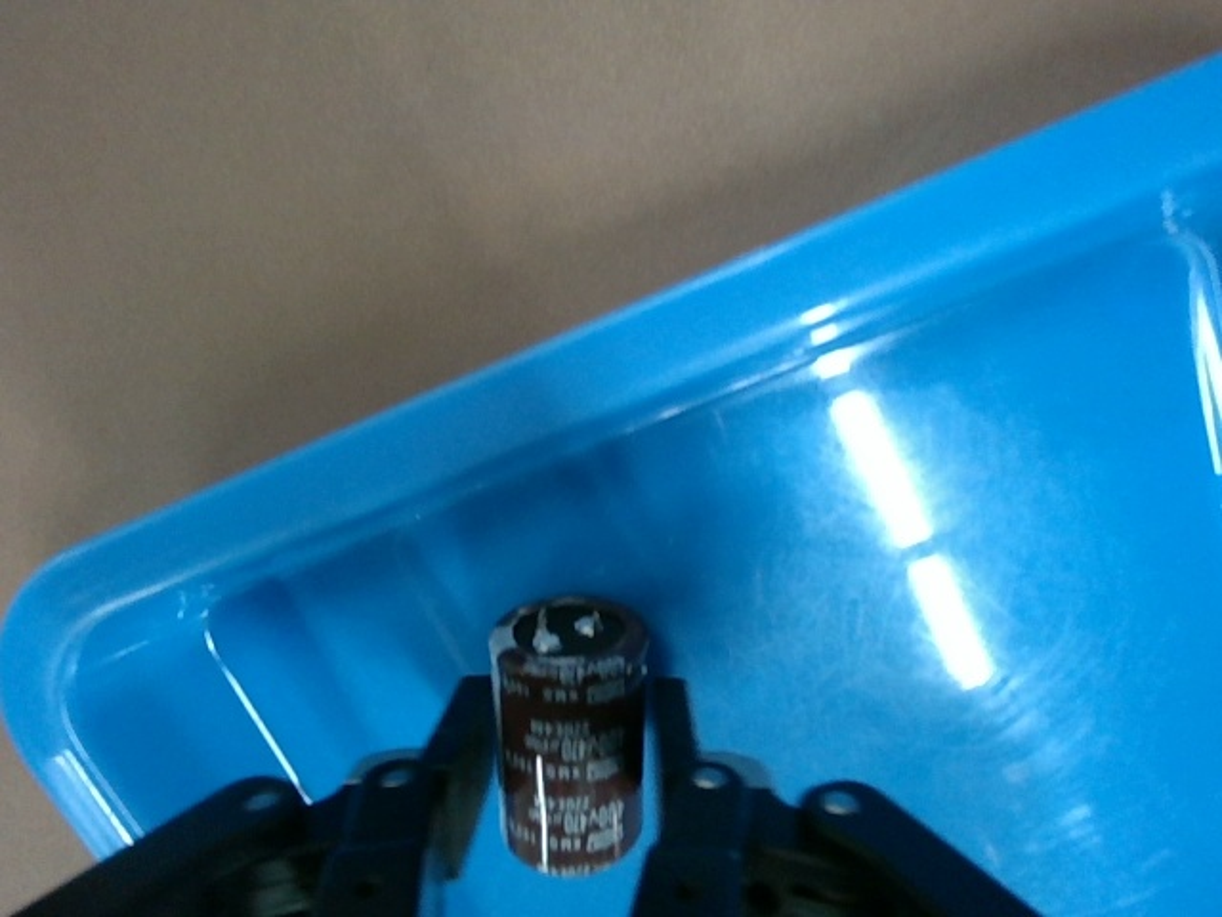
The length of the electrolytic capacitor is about 5 cm.
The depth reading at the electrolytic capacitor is 13 cm.
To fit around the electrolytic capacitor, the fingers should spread 3 cm.
